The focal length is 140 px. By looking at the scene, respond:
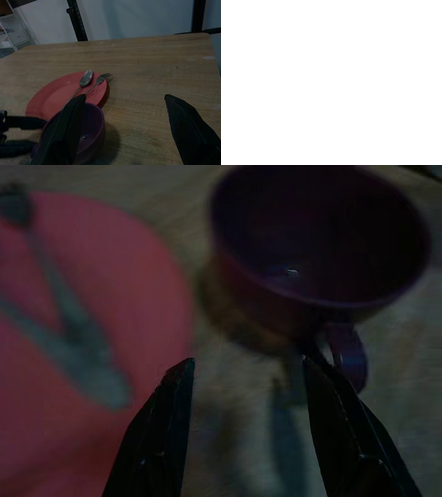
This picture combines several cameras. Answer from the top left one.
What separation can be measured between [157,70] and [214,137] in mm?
359

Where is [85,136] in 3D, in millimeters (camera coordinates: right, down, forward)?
(-46, 102, 255)

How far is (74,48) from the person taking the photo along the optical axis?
0.772 m

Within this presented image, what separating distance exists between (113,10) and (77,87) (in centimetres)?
73.2

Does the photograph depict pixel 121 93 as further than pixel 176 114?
Yes

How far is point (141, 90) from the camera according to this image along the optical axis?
1.130 ft

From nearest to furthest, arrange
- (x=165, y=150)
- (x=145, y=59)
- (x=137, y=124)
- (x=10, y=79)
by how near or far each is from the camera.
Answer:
(x=165, y=150) → (x=137, y=124) → (x=145, y=59) → (x=10, y=79)

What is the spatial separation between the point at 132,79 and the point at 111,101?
10.0 cm

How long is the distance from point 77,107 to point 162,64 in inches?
15.49

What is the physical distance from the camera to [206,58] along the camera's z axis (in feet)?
1.303

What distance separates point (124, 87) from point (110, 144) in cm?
16.4

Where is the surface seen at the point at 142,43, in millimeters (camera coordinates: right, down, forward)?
(137, -162, 606)

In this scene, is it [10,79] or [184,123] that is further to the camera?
[10,79]

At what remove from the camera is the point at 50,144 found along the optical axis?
0.061 metres

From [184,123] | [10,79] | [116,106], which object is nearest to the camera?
[184,123]

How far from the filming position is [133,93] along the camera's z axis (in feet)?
1.122

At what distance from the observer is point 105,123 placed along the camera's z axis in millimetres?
280

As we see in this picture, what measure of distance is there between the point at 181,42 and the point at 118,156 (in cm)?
47.9

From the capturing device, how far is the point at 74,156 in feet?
0.244

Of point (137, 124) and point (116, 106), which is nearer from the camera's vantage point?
point (137, 124)

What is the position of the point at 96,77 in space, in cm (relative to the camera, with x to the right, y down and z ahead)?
(-4.0, -1.0, 40.7)

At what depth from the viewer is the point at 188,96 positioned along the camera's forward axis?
28.8 cm

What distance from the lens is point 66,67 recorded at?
0.568 metres
